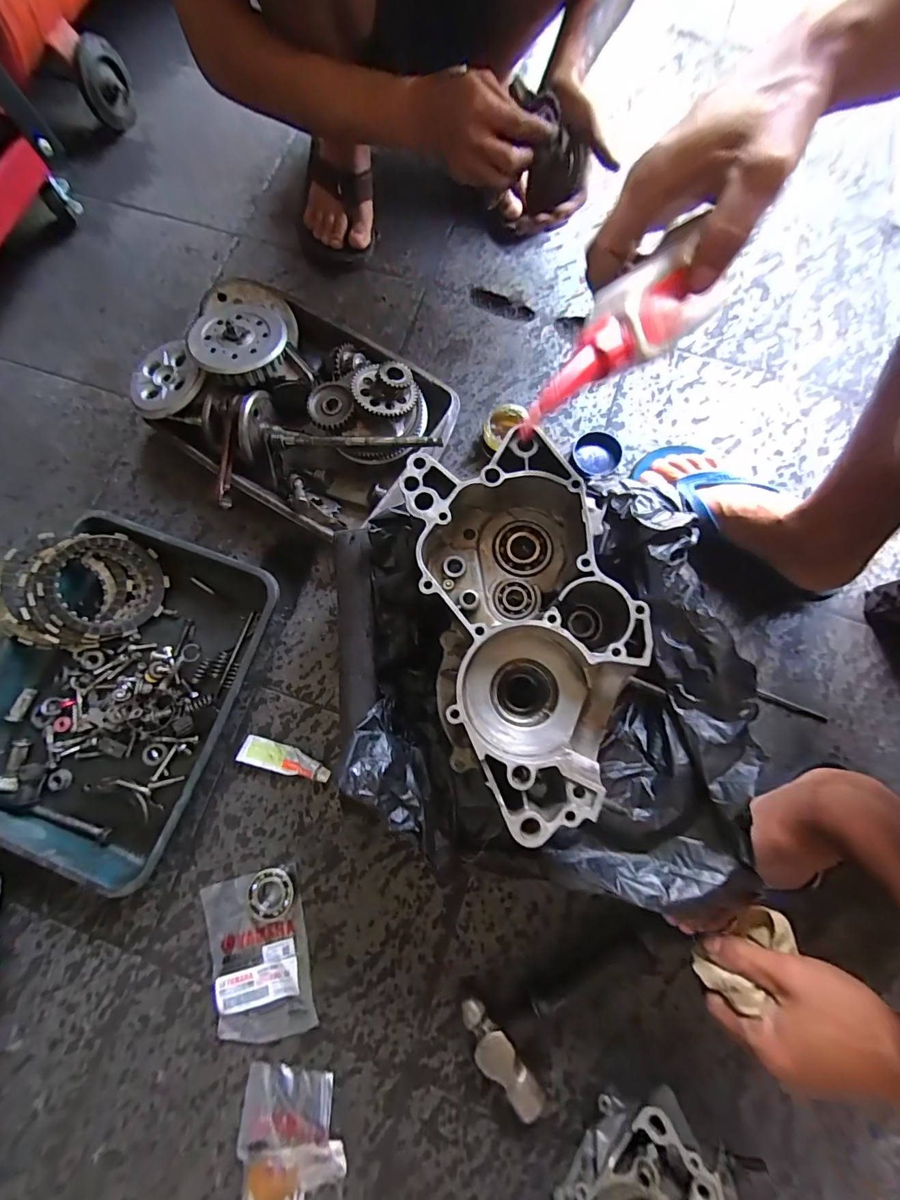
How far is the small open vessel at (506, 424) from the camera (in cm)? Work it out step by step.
Edges: (526, 409), (487, 452)
Actual size: about 7.5 cm
Size in the image = sqrt((526 - 487)^2 + (452 - 409)^2) = 58 px
Focal length: about 450 px
Distance from the camera = focal length * actual size / size in the image = 450 * 7.5 / 58 = 58.2 cm
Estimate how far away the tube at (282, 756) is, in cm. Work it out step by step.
Edges: (240, 747), (330, 773)
Actual size: about 10.6 cm
Size in the image = sqrt((330 - 240)^2 + (773 - 747)^2) = 94 px
Distance from the camera = focal length * actual size / size in the image = 450 * 10.6 / 94 = 50.7 cm
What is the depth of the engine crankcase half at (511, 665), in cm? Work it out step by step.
Edges: (508, 437), (579, 826)
Actual size: about 31.7 cm
Size in the image = sqrt((579 - 508)^2 + (826 - 437)^2) = 395 px
Distance from the camera = focal length * actual size / size in the image = 450 * 31.7 / 395 = 36.1 cm
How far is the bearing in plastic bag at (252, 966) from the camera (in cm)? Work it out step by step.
Edges: (246, 874), (269, 1044)
Actual size: about 17.9 cm
Size in the image = sqrt((269 - 246)^2 + (1044 - 874)^2) = 172 px
Distance from the camera = focal length * actual size / size in the image = 450 * 17.9 / 172 = 46.8 cm
